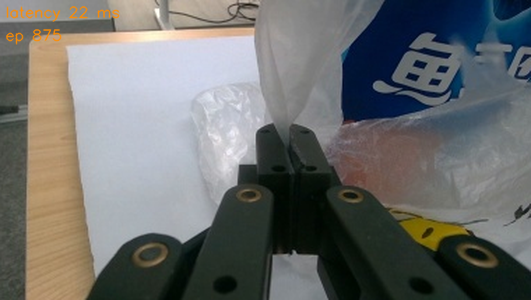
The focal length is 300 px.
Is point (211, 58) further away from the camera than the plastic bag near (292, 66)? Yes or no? yes
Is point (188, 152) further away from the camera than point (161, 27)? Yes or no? no
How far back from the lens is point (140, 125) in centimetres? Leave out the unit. 29.7
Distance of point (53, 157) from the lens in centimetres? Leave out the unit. 27.3
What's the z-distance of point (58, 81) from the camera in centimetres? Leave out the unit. 34.3
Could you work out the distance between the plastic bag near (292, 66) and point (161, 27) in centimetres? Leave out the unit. 180.1
